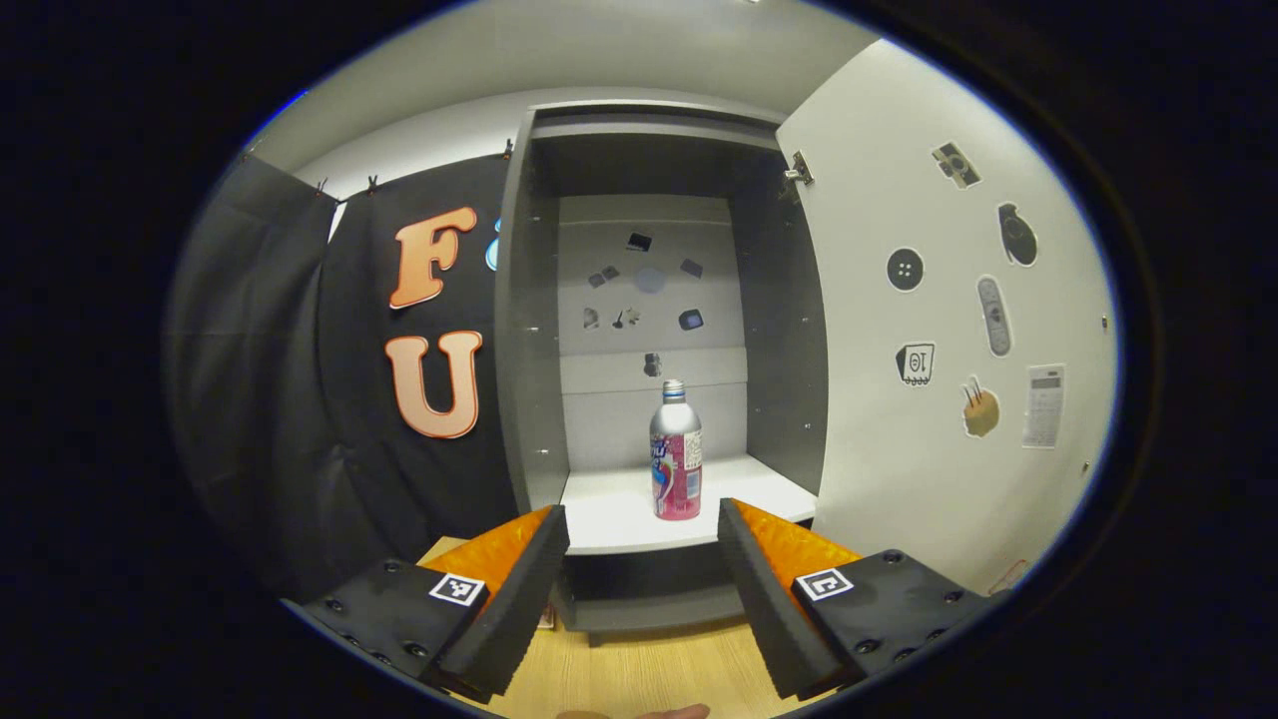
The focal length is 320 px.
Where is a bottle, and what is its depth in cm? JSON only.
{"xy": [676, 422], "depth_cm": 36.3}
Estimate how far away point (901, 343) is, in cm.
22.4
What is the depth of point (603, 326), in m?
0.602
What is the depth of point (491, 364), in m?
0.747
